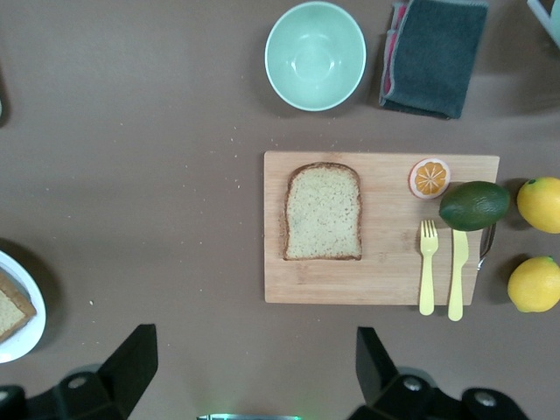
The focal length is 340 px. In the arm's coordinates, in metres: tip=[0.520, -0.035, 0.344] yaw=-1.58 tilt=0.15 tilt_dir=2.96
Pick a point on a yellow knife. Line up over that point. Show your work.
Yellow knife: pixel (459, 236)
Going straight down, the gripper lands at: (278, 191)
Error right in the image ≈ 0.269 m
Error up in the image ≈ -0.071 m
Image right, in the arm's axes = (cos(yaw), sin(yaw)) = (cos(-1.58), sin(-1.58)) = (-0.009, -1.000)
Image up, in the arm's axes = (-sin(yaw), cos(yaw)) = (1.000, -0.009)
Move = error right × image right + error up × image up = 0.269 × (-0.009, -1.000) + (-0.071) × (1.000, -0.009) = (-0.073, -0.268) m
Goal = tip + move = (0.520, -0.035) + (-0.073, -0.268) = (0.447, -0.303) m
Distance to move = √((-0.073)² + (-0.268)²) = 0.278 m
Lined up before moving (within 0.02 m)? 0.278 ≥ 0.02, so no
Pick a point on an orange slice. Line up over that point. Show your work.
Orange slice: pixel (430, 174)
Going straight down, the gripper lands at: (278, 191)
Error right in the image ≈ 0.214 m
Error up in the image ≈ 0.023 m
Image right, in the arm's axes = (cos(yaw), sin(yaw)) = (cos(-1.58), sin(-1.58)) = (-0.009, -1.000)
Image up, in the arm's axes = (-sin(yaw), cos(yaw)) = (1.000, -0.009)
Move = error right × image right + error up × image up = 0.214 × (-0.009, -1.000) + 0.023 × (1.000, -0.009) = (0.021, -0.214) m
Goal = tip + move = (0.520, -0.035) + (0.021, -0.214) = (0.541, -0.249) m
Distance to move = √(0.021² + (-0.214)²) = 0.215 m
Lined up before moving (within 0.02 m)? 0.215 ≥ 0.02, so no
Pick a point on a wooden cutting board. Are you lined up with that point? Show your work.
Wooden cutting board: pixel (386, 277)
Going straight down, the gripper lands at: (278, 191)
Error right in the image ≈ 0.165 m
Error up in the image ≈ -0.139 m
Image right, in the arm's axes = (cos(yaw), sin(yaw)) = (cos(-1.58), sin(-1.58)) = (-0.009, -1.000)
Image up, in the arm's axes = (-sin(yaw), cos(yaw)) = (1.000, -0.009)
Move = error right × image right + error up × image up = 0.165 × (-0.009, -1.000) + (-0.139) × (1.000, -0.009) = (-0.140, -0.164) m
Goal = tip + move = (0.520, -0.035) + (-0.140, -0.164) = (0.380, -0.199) m
Distance to move = √((-0.140)² + (-0.164)²) = 0.216 m
Lined up (within 0.02 m)? 0.216 ≥ 0.02, so no
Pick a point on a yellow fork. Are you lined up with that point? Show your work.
Yellow fork: pixel (429, 232)
Going straight down, the gripper lands at: (278, 191)
Error right in the image ≈ 0.220 m
Error up in the image ≈ -0.062 m
Image right, in the arm's axes = (cos(yaw), sin(yaw)) = (cos(-1.58), sin(-1.58)) = (-0.009, -1.000)
Image up, in the arm's axes = (-sin(yaw), cos(yaw)) = (1.000, -0.009)
Move = error right × image right + error up × image up = 0.220 × (-0.009, -1.000) + (-0.062) × (1.000, -0.009) = (-0.064, -0.219) m
Goal = tip + move = (0.520, -0.035) + (-0.064, -0.219) = (0.456, -0.254) m
Distance to move = √((-0.064)² + (-0.219)²) = 0.228 m
Lined up (within 0.02 m)? 0.228 ≥ 0.02, so no
